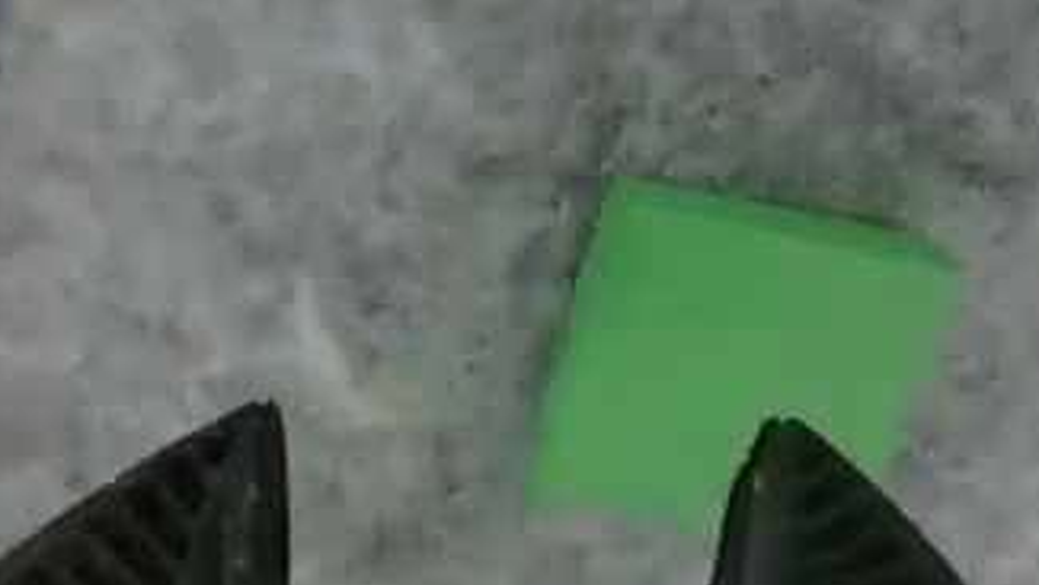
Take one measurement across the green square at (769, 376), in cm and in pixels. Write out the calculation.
True span ~ 3.5 cm
Edge pixels: (563, 337), (906, 403)
Span in pixels = sqrt((906 - 563)**2 + (403 - 337)**2) = 349 px
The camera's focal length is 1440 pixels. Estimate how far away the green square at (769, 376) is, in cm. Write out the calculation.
Depth = focal length * true span / span in pixels = 1440 * 3.5 / 349 = 14.4 cm
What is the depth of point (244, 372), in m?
0.15
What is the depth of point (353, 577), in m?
0.17
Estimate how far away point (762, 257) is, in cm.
13.9
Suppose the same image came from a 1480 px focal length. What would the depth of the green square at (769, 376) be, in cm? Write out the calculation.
Depth = focal length * true span / span in pixels = 1480 * 3.5 / 349 = 14.8 cm
